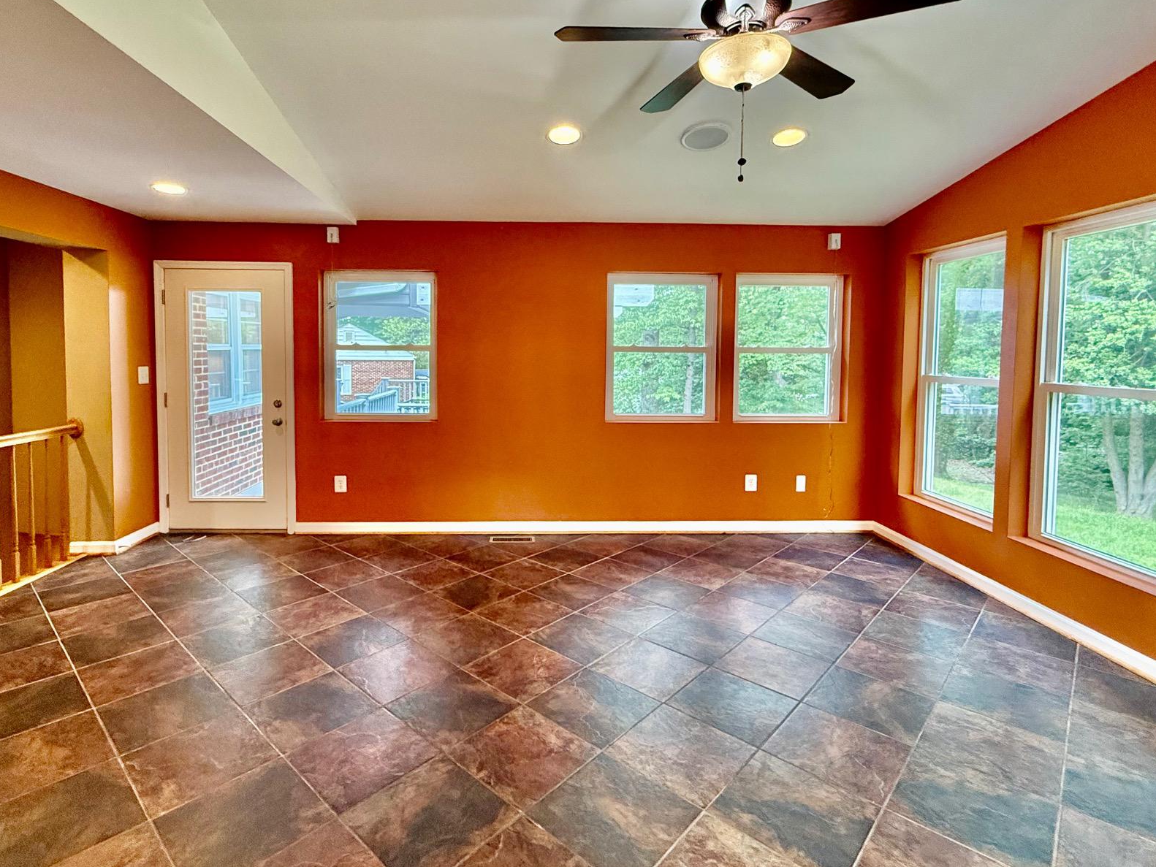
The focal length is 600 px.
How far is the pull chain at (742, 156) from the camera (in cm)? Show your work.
Opposite edges: (742, 85), (742, 182)
Physical span ≈ 33.4 cm
Span in the image = 182 - 85 = 97 px
Distance = focal length · physical span / span in the image = 600 · 33.4 / 97 = 206.6 cm
